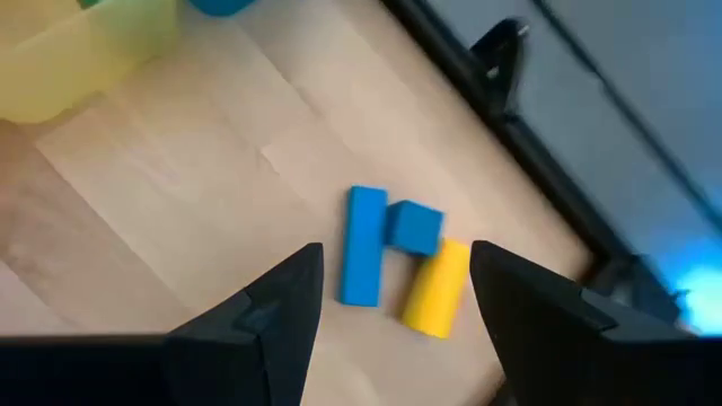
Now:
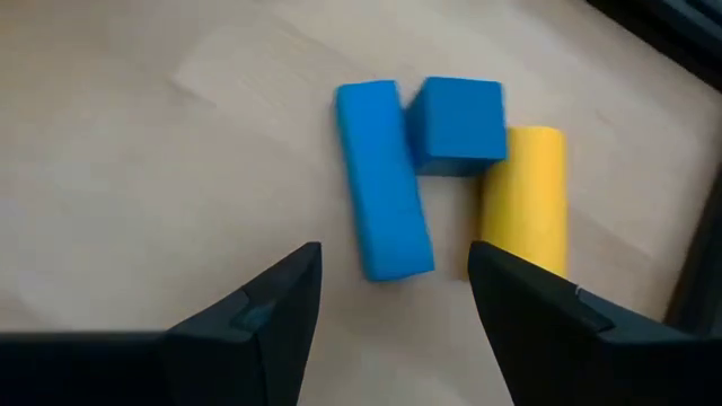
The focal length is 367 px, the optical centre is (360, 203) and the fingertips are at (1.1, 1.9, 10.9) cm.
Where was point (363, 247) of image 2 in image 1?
[342, 281]
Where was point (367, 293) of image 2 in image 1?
[336, 311]
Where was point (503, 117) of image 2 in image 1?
[439, 233]
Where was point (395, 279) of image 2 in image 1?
[355, 305]
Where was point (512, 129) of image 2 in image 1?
[443, 240]
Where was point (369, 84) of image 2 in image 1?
[371, 189]
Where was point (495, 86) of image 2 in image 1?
[440, 215]
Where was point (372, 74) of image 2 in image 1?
[375, 180]
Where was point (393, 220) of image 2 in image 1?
[363, 271]
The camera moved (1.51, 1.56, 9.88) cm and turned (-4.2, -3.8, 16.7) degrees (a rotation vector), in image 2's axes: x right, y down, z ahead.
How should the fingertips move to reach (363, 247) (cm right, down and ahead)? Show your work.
Match in image 1: (342, 281)
Lens distortion: small, but the shift is too small to rely on once the turn is undone
Depth: about 13.6 cm
Right of the camera = (x - centre x) * depth / focal length = (363 - 360) * 13.6 / 367 = 0.1 cm
Down from the camera = (y - centre y) * depth / focal length = (247 - 203) * 13.6 / 367 = 1.6 cm
Offset = (right, down, depth) - fingertips = (0.1, 1.6, 13.6) - (1.1, 1.9, 10.9) = (-1.0, -0.3, 2.7) cm
Between the fingers? no
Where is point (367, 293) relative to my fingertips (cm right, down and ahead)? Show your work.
Match in image 1: (336, 311)
Lens distortion: small, but the shift is too small to rely on once the turn is undone
Depth: about 14.3 cm
Right of the camera = (x - centre x) * depth / focal length = (367 - 360) * 14.3 / 367 = 0.3 cm
Down from the camera = (y - centre y) * depth / focal length = (293 - 203) * 14.3 / 367 = 3.5 cm
Offset = (right, down, depth) - fingertips = (0.3, 3.5, 14.3) - (1.1, 1.9, 10.9) = (-0.8, 1.6, 3.4) cm
Between the fingers? no
